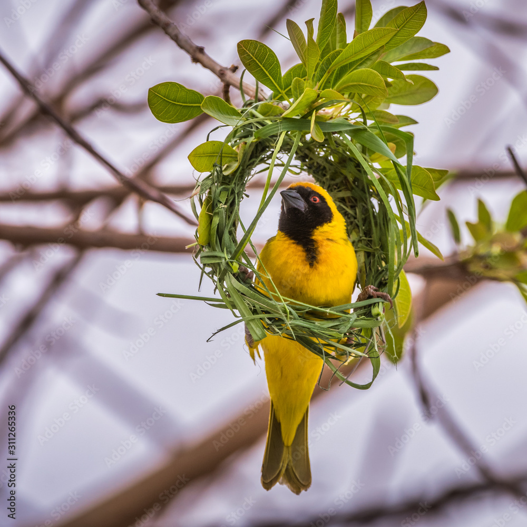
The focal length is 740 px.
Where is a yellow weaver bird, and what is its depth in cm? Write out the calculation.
Pixel: (309, 281)
Endpoints: (282, 484), (313, 184)
Span in the image = √((313 - 282)² + (484 - 184)²) = 302 px
Physical span ≈ 13.2 cm
Distance = focal length × physical span / span in the image = 740 × 13.2 / 302 = 32.3 cm
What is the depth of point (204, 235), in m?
0.274
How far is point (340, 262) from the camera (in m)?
0.311
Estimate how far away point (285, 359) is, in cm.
32.7
